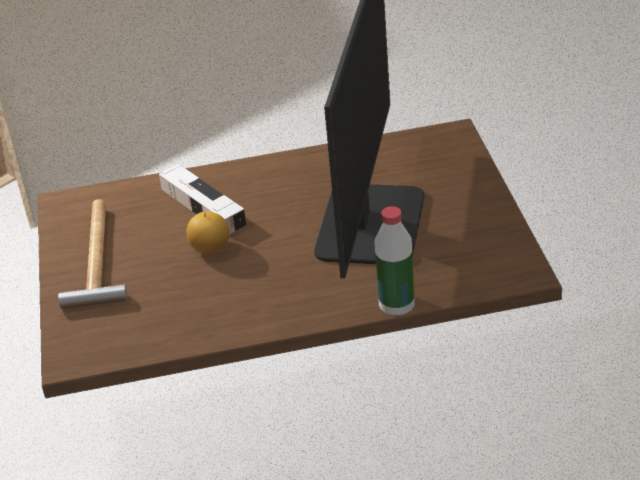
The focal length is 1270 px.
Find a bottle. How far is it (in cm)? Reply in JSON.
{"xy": [394, 264], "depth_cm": 197.9}
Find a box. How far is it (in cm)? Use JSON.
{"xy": [201, 196], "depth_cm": 228.4}
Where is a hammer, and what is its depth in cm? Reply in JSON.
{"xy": [94, 269], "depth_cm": 216.2}
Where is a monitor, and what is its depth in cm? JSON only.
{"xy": [358, 147], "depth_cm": 204.7}
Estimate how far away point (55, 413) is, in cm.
283.8
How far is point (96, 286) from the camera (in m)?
2.128
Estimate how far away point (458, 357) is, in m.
2.872
